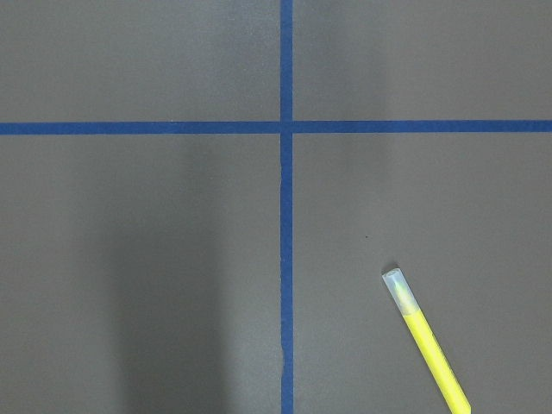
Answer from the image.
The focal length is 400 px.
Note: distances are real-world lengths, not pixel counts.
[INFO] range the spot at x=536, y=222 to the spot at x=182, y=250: 0.296 m
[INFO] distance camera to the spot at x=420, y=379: 0.332 m
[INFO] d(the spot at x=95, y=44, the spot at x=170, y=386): 0.289 m
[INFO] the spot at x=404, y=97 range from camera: 0.330 m
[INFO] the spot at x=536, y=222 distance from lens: 0.332 m
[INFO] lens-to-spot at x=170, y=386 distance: 0.329 m
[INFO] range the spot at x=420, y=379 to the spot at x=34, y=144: 0.374 m
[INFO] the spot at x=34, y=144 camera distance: 0.326 m
